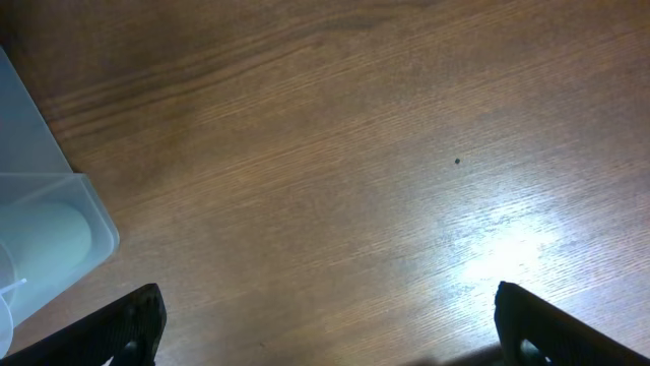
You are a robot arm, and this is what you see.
The container located at [59, 238] lies roughly 10.7 inches from the fingertips.
